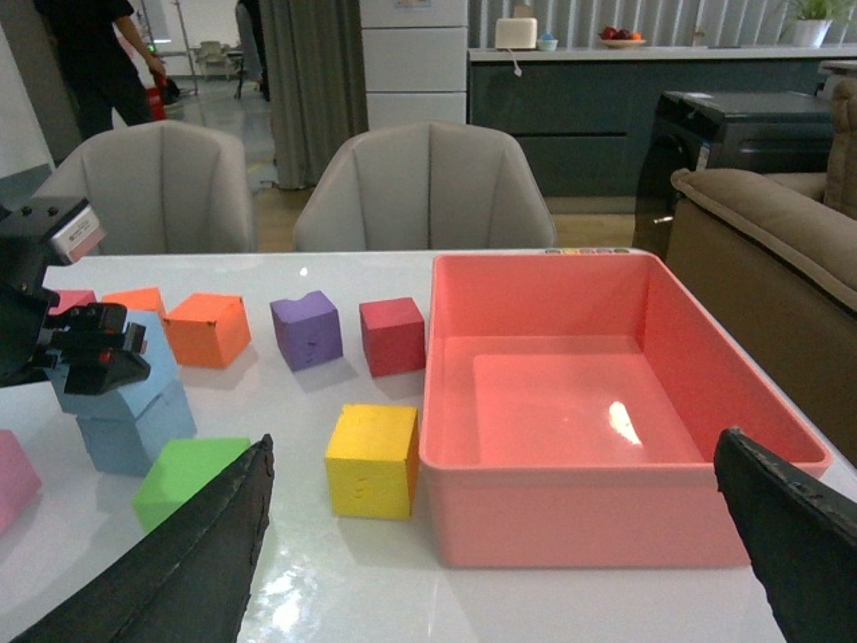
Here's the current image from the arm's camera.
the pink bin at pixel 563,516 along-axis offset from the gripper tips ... 15.3 centimetres
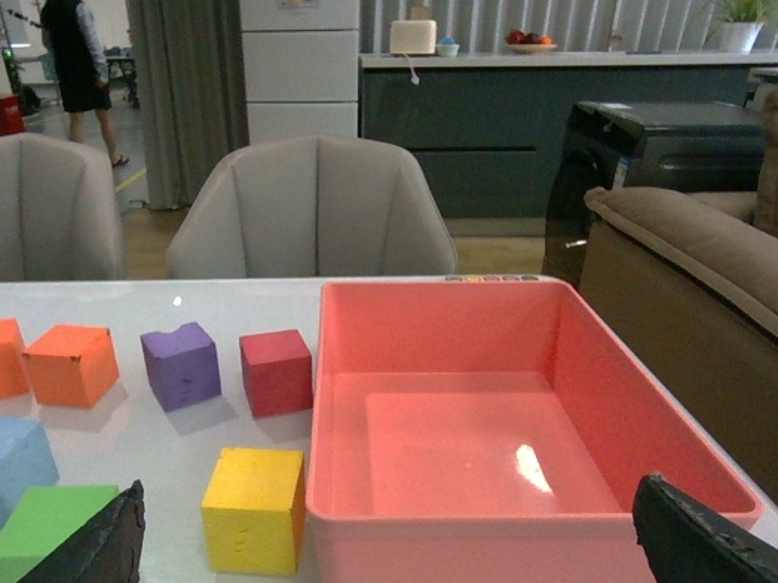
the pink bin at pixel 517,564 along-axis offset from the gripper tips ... 15.2 centimetres
